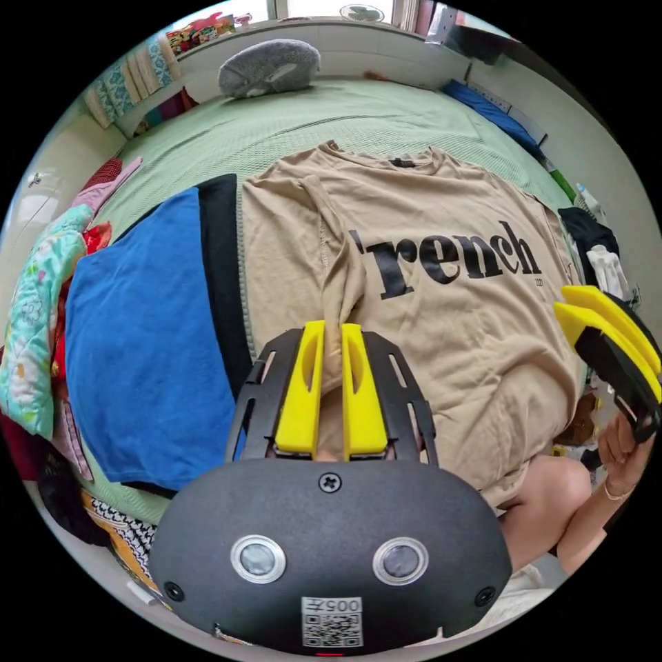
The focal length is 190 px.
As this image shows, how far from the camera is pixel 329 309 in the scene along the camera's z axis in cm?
18.3

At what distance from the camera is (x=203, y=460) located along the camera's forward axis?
4.69 inches

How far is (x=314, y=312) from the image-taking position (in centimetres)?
18.8

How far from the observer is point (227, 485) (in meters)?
0.042

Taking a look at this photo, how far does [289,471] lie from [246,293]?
0.595 feet

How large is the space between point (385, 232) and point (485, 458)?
30.4 centimetres

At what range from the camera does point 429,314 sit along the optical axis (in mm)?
193

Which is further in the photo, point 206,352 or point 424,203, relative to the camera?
point 424,203

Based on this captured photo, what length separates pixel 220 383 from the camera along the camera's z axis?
0.139 m

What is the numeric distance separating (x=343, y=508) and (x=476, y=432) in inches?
8.37

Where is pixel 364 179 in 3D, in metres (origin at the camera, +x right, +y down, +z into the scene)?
(0.042, -0.213, 0.215)

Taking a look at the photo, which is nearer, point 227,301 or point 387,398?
point 387,398

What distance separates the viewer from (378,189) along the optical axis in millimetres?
213

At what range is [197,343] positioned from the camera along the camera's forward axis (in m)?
0.140

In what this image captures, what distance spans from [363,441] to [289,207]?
0.812 ft

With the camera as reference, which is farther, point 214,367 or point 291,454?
point 214,367

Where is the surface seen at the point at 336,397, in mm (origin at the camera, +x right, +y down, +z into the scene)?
(3, 59, 177)

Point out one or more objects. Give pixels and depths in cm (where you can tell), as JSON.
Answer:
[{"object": "black garment", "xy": [217, 276], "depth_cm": 16.6}, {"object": "beige shirt", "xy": [441, 324], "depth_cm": 19.3}, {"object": "blue cloth", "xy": [138, 331]}]
